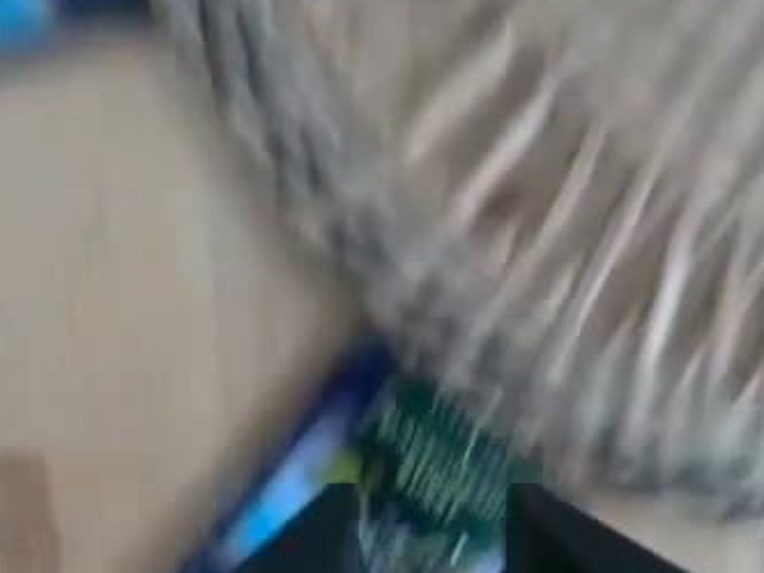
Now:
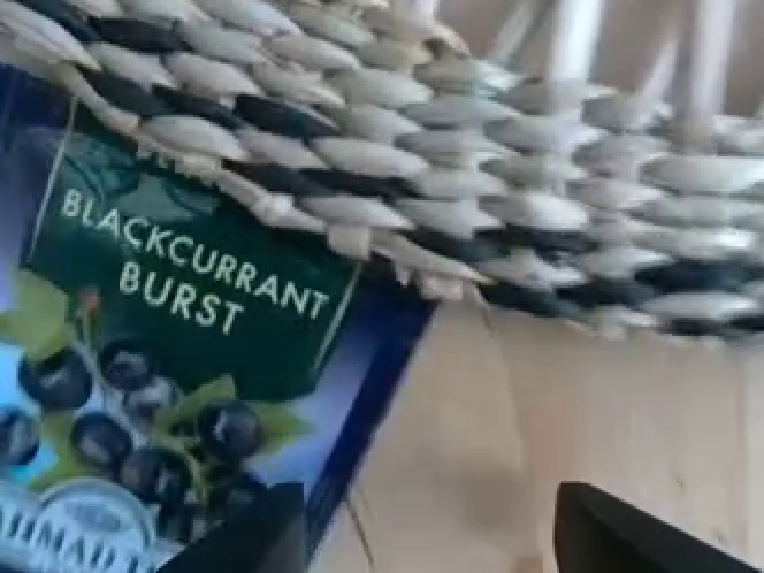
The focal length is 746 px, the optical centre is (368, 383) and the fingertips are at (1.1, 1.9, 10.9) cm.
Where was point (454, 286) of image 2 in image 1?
[582, 474]
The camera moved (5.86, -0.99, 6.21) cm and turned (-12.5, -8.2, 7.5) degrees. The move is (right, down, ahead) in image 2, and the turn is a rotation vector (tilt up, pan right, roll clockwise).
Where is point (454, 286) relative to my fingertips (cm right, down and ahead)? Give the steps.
In image 1: (582, 474)
Lens distortion: small
With the camera's turn undone = (582, 474) rotated by (12.5, 8.2, -7.5) degrees = (704, 274)
Disparity in x = 704 − 454 = 250 px
Pixels from centre = 704 − 368 = 336 px
Depth = (focal length × move right − pixels from centre × move ahead) / disparity = (746 × 5.86 − 336 × 6.21) / 250 = (4371.56 − 2086.56) / 250 = 2285 / 250 = 9.1 cm
Right of the camera = (x − centre x) × depth / focal length = (454 − 368) × 9.1 / 746 = 1.0 cm
Down from the camera = (y − centre y) × depth / focal length = (286 − 383) × 9.1 / 746 = -1.2 cm
Offset = (right, down, depth) − fingertips = (1.0, -1.2, 9.1) − (1.1, 1.9, 10.9) = (-0.1, -3.1, -1.8) cm
Between the fingers? no
